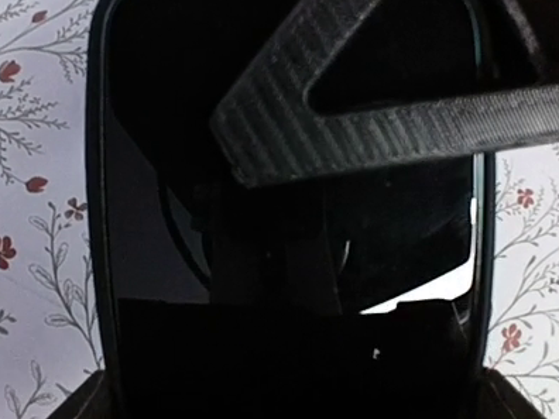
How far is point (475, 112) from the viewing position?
0.072 metres

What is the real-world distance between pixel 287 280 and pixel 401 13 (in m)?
0.052

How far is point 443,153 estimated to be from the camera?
7.5cm

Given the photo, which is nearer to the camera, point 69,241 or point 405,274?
point 405,274

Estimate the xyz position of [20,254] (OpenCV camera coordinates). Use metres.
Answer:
(-0.129, 0.025, 0.216)

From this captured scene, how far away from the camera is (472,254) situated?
0.289ft

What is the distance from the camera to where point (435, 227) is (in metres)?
0.088

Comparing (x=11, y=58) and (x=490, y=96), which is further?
(x=11, y=58)

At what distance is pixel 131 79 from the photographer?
82mm

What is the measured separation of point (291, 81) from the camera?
7.3 centimetres

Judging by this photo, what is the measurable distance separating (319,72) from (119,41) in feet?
0.122

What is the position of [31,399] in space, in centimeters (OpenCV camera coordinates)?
(-11.7, 9.3, 19.8)

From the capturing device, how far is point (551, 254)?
267 millimetres

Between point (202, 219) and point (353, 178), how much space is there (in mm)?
28

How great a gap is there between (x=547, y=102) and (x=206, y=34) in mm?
60

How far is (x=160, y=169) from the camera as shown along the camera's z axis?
86 millimetres

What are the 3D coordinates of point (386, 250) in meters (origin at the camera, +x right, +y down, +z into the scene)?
(0.020, 0.008, 0.088)

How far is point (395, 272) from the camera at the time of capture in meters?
0.088

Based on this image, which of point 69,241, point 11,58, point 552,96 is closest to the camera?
point 552,96

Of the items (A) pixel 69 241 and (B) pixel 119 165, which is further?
(A) pixel 69 241

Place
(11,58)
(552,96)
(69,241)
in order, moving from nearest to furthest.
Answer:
(552,96) < (69,241) < (11,58)

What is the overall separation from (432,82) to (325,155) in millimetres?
25

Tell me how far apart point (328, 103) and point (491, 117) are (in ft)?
0.089
